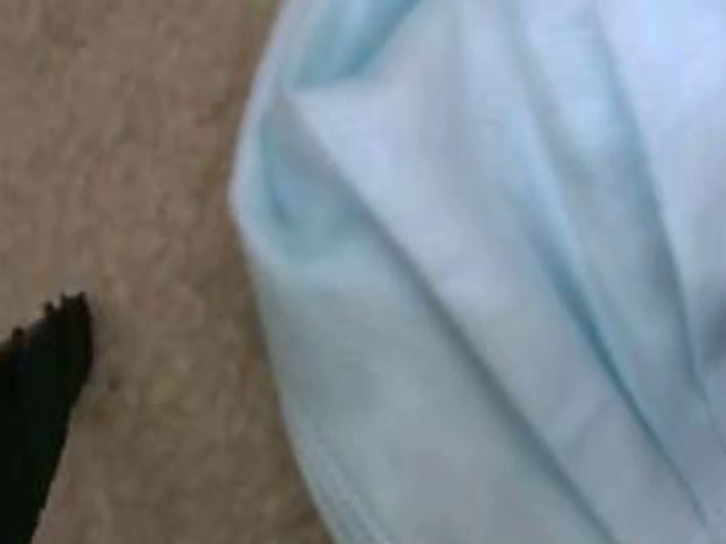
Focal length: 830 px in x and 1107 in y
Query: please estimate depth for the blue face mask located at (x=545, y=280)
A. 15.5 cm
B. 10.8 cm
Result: B
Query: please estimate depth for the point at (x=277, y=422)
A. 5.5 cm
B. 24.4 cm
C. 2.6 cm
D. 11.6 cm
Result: D
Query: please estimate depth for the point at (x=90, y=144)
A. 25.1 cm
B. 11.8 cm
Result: B
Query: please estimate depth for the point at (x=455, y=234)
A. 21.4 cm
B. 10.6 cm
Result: B
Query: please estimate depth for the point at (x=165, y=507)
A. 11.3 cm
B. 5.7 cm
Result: A
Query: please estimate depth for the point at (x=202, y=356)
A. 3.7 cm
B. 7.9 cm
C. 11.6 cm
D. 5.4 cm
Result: C
